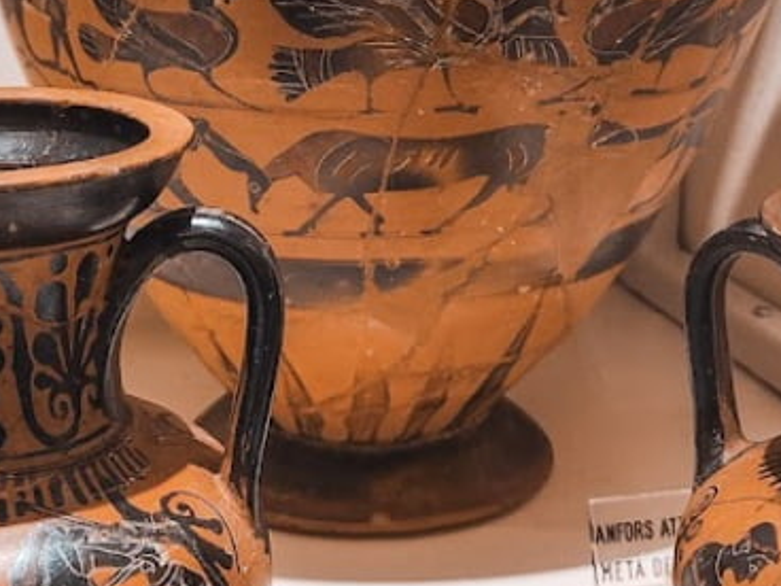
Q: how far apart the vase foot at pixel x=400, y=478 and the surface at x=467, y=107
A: It comes to 16.7cm.
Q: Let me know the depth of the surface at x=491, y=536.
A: It's about 100.6cm away.
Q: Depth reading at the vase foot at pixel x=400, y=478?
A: Roughly 101.5cm from the viewpoint.
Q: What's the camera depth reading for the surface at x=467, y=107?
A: The surface at x=467, y=107 sits about 89.2cm away.
